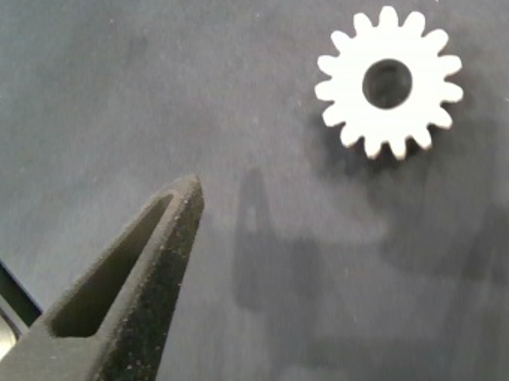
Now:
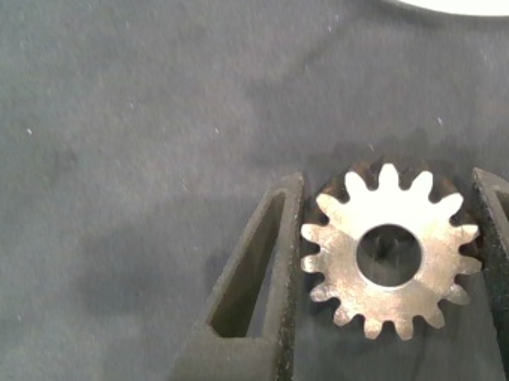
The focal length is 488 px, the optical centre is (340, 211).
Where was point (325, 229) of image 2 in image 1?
[337, 61]
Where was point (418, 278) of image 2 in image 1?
[409, 103]
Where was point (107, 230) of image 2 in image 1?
[168, 101]
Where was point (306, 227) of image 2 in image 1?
[322, 61]
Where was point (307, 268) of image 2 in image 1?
[322, 96]
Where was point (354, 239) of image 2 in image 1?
[361, 71]
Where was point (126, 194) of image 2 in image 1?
[184, 70]
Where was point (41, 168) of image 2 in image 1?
[119, 50]
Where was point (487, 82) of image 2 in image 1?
out of view
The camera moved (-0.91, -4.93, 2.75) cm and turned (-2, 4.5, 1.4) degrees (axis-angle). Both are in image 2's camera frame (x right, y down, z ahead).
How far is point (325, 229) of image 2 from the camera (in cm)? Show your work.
Match in image 1: (337, 61)
Lens distortion: small
Corrected for the turn = (337, 61) rotated by (2, -4.5, -1.4) degrees = (294, 42)
Parallax in y = 42 - 229 = -187 px
Pixels from centre = 42 - 211 = -169 px
Depth = (focal length · move down - pixels from centre · move ahead) / parallax = (488 · (-4.93) - (-169) · 2.75) / (-187) = (-2405.84 - (-464.75)) / (-187) = -1941.09 / (-187) = 10.4 cm
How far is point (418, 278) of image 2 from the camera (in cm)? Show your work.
Match in image 1: (409, 103)
Lens distortion: small
Corrected for the turn = (409, 103) rotated by (2, -4.5, -1.4) degrees = (368, 85)
Parallax in y = 85 - 278 = -193 px
Pixels from centre = 85 - 211 = -126 px
Depth = (focal length · move down - pixels from centre · move ahead) / parallax = (488 · (-4.93) - (-126) · 2.75) / (-193) = (-2405.84 - (-346.5)) / (-193) = -2059.34 / (-193) = 10.7 cm
